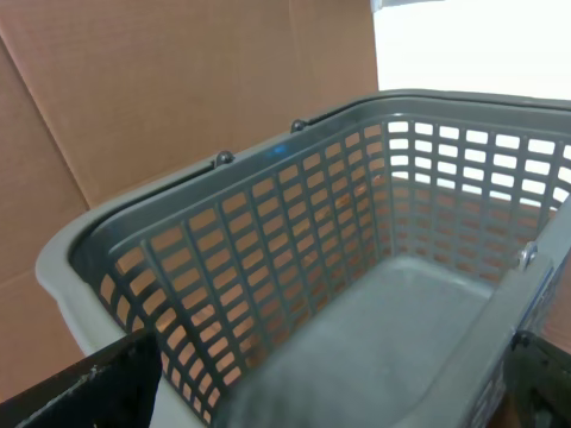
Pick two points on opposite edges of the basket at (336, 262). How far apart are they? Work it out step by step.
Physical span ≈ 31.6 cm
Edges: (38, 258), (565, 258)
Span in the image = 565 - 38 = 527 px
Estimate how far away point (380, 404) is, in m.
0.400
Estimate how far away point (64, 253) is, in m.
0.253
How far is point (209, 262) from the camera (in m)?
0.368
